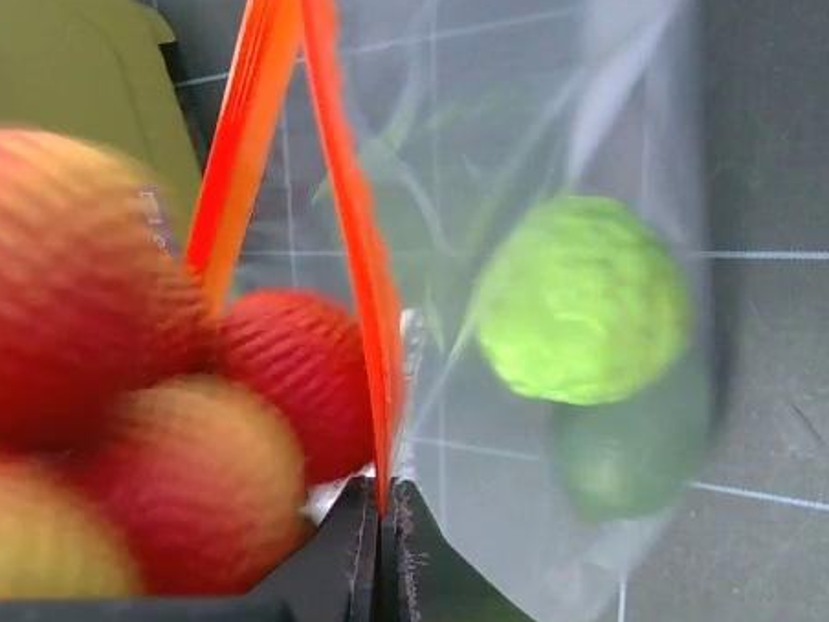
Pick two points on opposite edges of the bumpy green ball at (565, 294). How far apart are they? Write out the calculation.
Real size ≈ 9.5 cm
Endpoints: (508, 237), (652, 381)
Size in pixels = √((652 - 508)² + (381 - 237)²) = 204 px
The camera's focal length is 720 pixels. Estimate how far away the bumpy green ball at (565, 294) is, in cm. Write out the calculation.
Distance = focal length × real size / size in pixels = 720 × 9.5 / 204 = 33.5 cm
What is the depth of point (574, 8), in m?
0.317
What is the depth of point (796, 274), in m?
0.295
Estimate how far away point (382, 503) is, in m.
0.123
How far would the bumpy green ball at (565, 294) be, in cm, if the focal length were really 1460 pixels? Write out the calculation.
Distance = focal length × real size / size in pixels = 1460 × 9.5 / 204 = 68.0 cm
